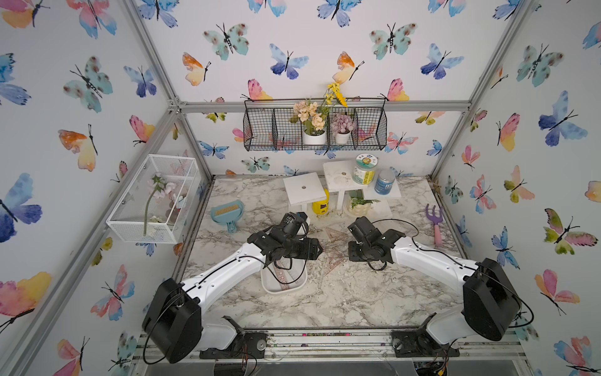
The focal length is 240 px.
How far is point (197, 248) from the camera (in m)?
0.982
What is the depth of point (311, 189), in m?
0.970
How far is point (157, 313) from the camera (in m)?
0.426
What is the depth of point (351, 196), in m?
1.018
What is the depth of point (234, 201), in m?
1.132
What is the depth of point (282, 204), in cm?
112.5
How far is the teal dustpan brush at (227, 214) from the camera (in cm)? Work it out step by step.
Opposite edges: (211, 218), (243, 209)
True size ~ 14.3 cm
Size in the image = sqrt((243 - 211)**2 + (218 - 209)**2) = 33 px
Distance = focal length * true size / size in the image = 240 * 14.3 / 33 = 104.0 cm
